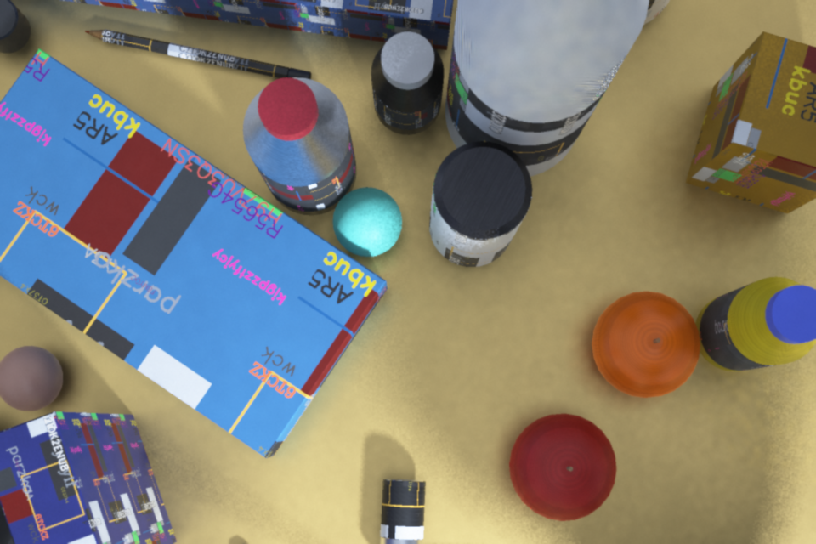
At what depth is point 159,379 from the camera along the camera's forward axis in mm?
774

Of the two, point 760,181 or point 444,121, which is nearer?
point 760,181

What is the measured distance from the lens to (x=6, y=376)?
0.78 metres

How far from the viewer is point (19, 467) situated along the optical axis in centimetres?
63.1

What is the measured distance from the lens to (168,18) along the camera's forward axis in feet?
2.78

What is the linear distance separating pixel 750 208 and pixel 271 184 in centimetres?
30.6

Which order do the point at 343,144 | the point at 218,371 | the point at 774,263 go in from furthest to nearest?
the point at 774,263 → the point at 218,371 → the point at 343,144

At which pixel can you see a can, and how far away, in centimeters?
(478, 202), 69.9 centimeters

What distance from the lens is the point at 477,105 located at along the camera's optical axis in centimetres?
69.9

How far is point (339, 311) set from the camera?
779 mm

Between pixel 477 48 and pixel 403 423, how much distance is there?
289mm

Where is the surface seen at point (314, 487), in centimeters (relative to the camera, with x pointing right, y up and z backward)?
(-5.8, -13.3, -81.4)

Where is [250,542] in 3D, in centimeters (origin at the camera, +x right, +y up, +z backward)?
(-9.7, -16.7, -81.0)

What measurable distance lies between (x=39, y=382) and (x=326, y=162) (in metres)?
0.23

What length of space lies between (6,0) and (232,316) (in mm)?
247

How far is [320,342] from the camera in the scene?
0.78m

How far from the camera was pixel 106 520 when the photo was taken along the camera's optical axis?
658mm

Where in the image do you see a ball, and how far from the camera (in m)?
(30, 378), 0.783 m

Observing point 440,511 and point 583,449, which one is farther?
point 440,511
